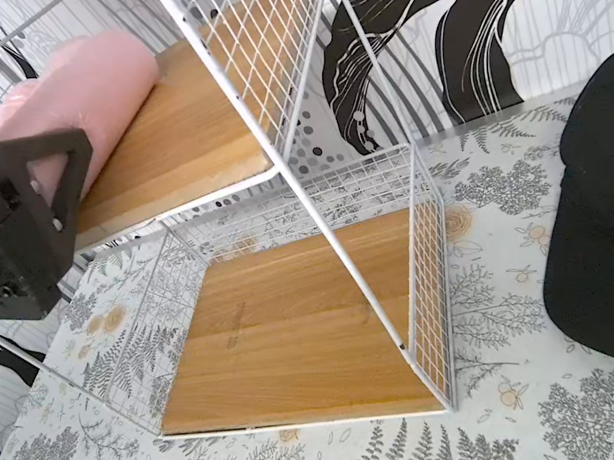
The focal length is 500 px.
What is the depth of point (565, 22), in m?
0.477
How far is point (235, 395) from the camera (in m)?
0.473
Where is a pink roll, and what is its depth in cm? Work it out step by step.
Position in the image: (97, 81)
Edges: (39, 79), (123, 133)
Size in the image = sqrt((123 - 39)^2 + (133 - 79)^2) = 100 px
Real size ≈ 6.2 cm
Depth = focal length * real size / size in the image = 500 * 6.2 / 100 = 31.0 cm
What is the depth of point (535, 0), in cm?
46.7
